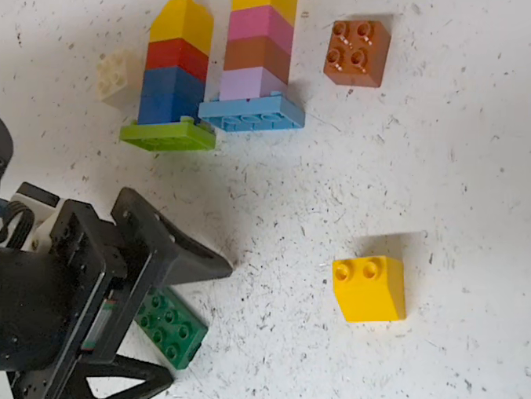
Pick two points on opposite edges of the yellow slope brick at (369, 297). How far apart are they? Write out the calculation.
Real span ≈ 3.5 cm
Edge pixels: (367, 256), (371, 321)
Span in the image = √((371 − 367)² + (321 − 256)²) = 65 px
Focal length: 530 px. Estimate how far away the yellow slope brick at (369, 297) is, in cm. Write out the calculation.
Depth = focal length × real span ÷ span in the image = 530 × 3.5 ÷ 65 = 28.5 cm
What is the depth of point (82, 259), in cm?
27.7
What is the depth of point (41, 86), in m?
0.486
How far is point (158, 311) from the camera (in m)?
0.370
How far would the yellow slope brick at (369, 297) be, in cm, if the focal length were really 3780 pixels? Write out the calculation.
Depth = focal length × real span ÷ span in the image = 3780 × 3.5 ÷ 65 = 203.5 cm
